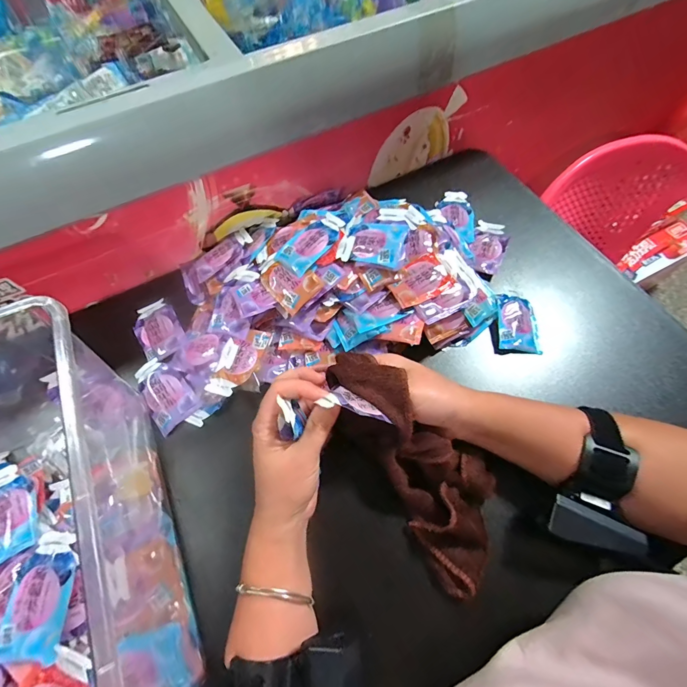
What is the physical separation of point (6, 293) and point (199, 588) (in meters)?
0.34

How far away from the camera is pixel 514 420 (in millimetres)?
281

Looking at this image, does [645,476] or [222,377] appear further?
[222,377]

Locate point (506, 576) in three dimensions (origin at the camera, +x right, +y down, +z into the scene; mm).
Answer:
(132, 189, 283)

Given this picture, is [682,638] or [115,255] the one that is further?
[115,255]

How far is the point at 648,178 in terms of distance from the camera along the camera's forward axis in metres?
0.69

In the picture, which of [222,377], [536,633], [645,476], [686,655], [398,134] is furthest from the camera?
[398,134]

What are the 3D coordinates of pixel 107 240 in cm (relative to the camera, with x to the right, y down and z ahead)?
(-24.6, -10.7, 36.4)

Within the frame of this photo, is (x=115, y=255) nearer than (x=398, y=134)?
Yes

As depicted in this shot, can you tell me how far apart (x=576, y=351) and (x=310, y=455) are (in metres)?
0.30

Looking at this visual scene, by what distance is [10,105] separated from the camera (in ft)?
1.35

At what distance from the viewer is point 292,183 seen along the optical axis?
427 mm

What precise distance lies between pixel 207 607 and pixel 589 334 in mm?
454

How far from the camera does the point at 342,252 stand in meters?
0.37

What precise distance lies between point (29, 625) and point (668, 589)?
0.41 meters

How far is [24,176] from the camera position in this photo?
0.55 m

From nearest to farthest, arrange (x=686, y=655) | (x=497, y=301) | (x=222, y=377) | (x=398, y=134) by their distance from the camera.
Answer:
(x=686, y=655)
(x=222, y=377)
(x=497, y=301)
(x=398, y=134)

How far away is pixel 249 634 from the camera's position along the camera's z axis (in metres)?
0.23

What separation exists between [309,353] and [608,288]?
35.6cm

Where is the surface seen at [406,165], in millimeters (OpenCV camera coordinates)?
(87, -246, 483)

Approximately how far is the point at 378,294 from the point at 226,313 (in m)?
0.16

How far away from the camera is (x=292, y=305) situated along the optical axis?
1.169ft

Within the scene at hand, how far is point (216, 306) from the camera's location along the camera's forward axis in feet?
1.26
